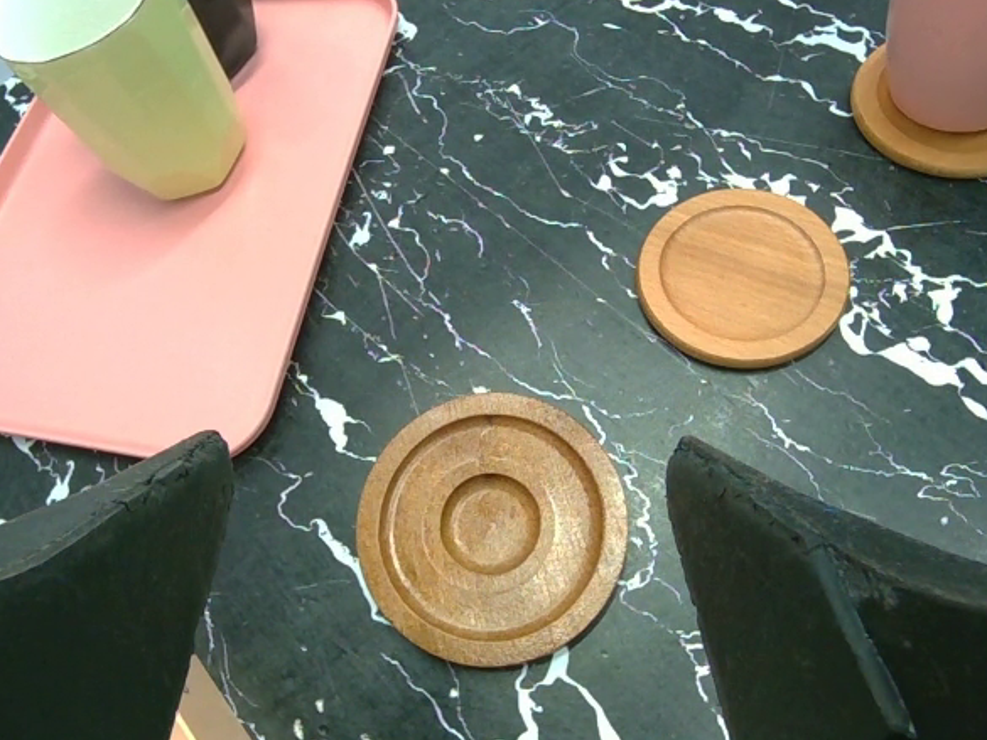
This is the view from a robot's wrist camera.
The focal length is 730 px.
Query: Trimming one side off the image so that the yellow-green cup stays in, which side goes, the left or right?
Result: right
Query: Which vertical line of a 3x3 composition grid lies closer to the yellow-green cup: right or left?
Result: left
